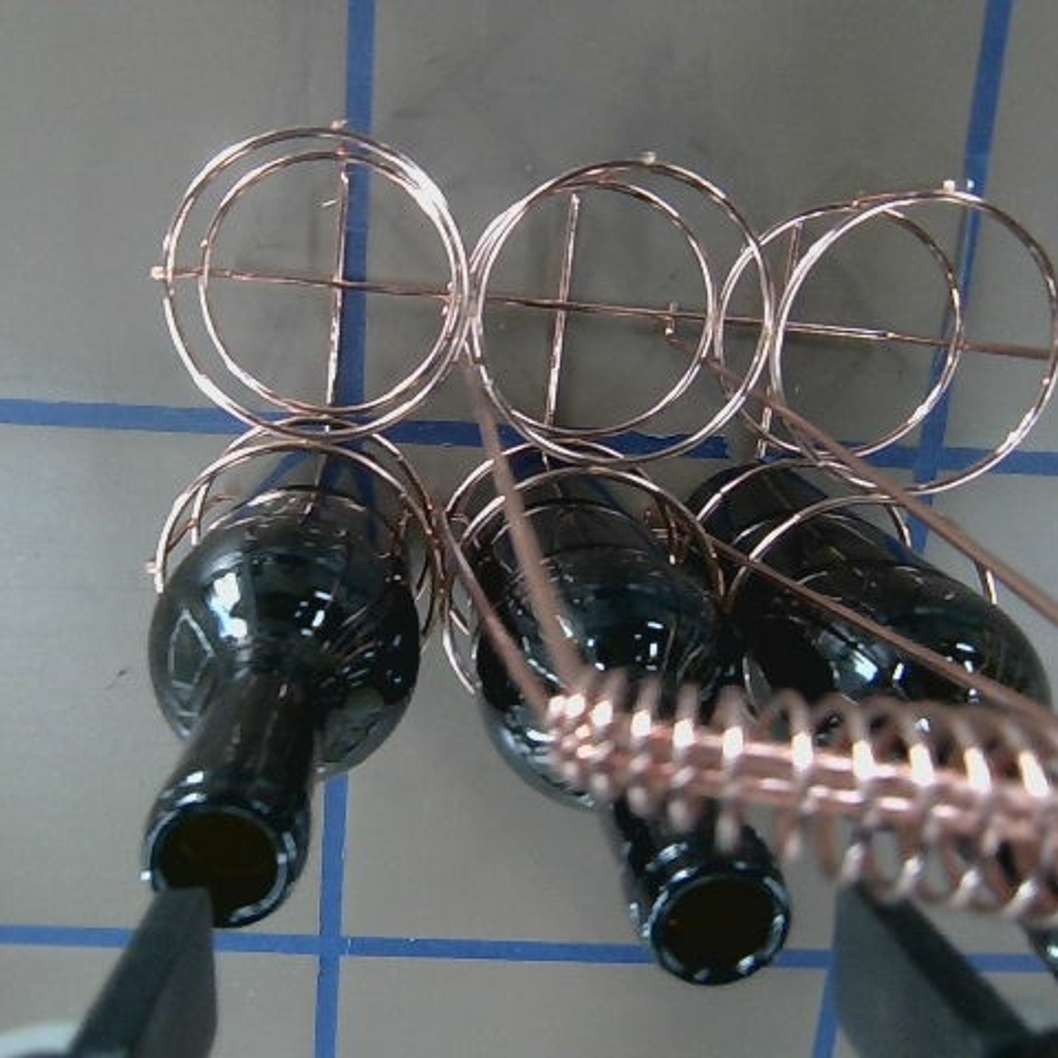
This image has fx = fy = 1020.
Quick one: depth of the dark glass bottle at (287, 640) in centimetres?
I'd say 23.5 cm.
